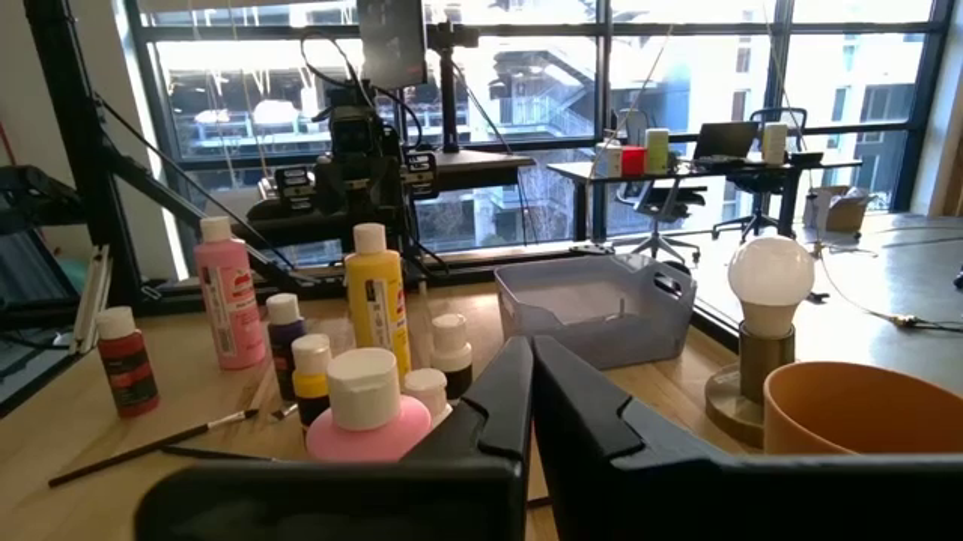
If the image is read out row by row starting from the top, is the pink bottle seen at (218, 254) reached before the orange cup?
1: yes
2: no

1: yes

If an ultrasonic sensor beside the lens pinged both, which echo would return last: the pink bottle seen at (218, 254) or the white cap seen at (363, 368)?
1: the pink bottle
2: the white cap

1: the pink bottle

Tracing a straight line with your finger from the white cap seen at (363, 368) toward the orange cup, do you move right or left?
1: right
2: left

1: right

If a gripper can open just wide enough to grasp the white cap seen at (363, 368), can it open wide enough to grasp the pink bottle seen at (218, 254)?
1: yes
2: no

2: no

Which vertical edge of the frame is not the closest one to the orange cup, left or right?
1: right
2: left

2: left

If the robot finishes with the yellow bottle seen at (372, 265) and moves on to the pink bottle seen at (218, 254), is its sideways motion in the image to the right or left?
1: right
2: left

2: left

